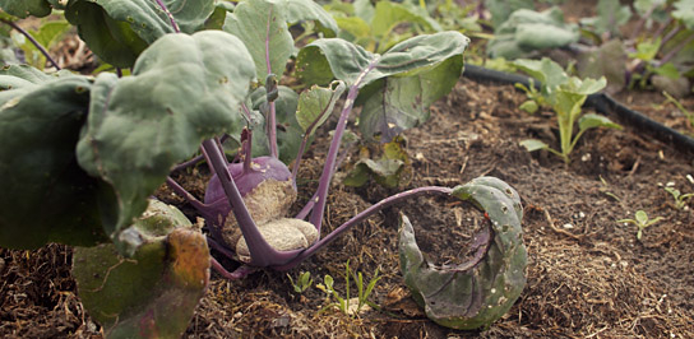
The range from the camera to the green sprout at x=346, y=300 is 582 mm.
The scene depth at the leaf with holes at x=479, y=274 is 542 mm.
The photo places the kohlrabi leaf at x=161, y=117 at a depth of 403 mm.
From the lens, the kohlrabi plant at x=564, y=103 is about 810 mm away.
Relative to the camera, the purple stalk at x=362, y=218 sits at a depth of 574 mm.
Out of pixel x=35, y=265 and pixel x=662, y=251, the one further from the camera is pixel x=662, y=251.
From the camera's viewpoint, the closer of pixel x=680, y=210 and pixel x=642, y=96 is pixel x=680, y=210.
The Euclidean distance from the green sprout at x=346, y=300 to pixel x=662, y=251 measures 290 mm.
